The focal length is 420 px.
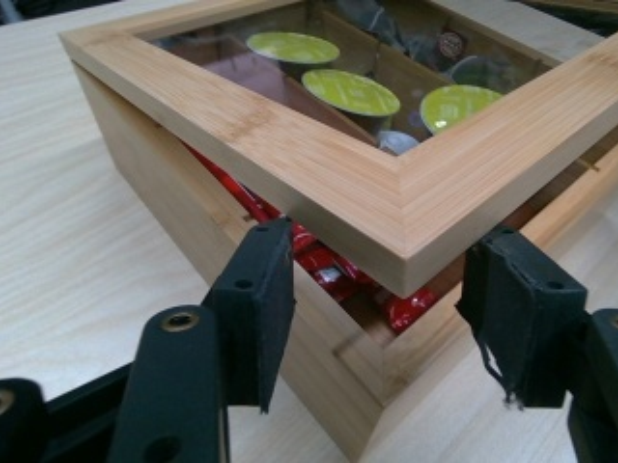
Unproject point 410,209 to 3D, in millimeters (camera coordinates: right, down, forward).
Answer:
(20, -4, 82)

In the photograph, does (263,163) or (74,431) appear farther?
(263,163)

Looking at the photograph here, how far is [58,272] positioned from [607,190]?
0.890ft

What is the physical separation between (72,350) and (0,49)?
0.311m

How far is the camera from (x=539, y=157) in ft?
0.294

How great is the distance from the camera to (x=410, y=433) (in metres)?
0.177

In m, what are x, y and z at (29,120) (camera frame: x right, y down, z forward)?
(-0.196, -0.079, 0.312)

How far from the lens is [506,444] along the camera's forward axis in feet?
0.567

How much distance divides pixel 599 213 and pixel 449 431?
18.5cm

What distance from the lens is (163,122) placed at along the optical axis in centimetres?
16.0

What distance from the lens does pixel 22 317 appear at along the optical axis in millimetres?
212

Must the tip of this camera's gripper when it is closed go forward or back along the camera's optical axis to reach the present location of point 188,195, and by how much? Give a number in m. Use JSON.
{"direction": "forward", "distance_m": 0.058}

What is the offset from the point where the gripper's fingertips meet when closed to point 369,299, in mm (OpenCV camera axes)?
(10, 26, 92)

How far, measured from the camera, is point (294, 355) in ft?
0.518

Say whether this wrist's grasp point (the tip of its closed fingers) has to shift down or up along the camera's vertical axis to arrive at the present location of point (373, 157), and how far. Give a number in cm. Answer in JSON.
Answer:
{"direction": "up", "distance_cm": 2.5}

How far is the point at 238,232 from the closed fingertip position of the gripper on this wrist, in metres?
0.055

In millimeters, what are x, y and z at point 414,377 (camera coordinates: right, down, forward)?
(31, 42, 119)

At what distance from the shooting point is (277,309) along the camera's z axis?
8.4 cm

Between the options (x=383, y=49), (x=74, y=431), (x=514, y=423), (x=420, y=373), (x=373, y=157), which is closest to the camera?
(x=74, y=431)

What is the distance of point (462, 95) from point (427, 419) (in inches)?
6.00

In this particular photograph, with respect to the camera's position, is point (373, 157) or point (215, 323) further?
point (373, 157)

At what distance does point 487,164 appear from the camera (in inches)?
3.49

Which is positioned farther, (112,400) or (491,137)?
(491,137)

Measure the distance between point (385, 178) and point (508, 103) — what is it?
0.053m

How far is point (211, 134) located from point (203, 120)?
0.013m

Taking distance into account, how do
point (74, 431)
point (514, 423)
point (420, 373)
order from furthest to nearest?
point (514, 423)
point (420, 373)
point (74, 431)

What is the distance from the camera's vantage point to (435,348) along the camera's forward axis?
0.122m
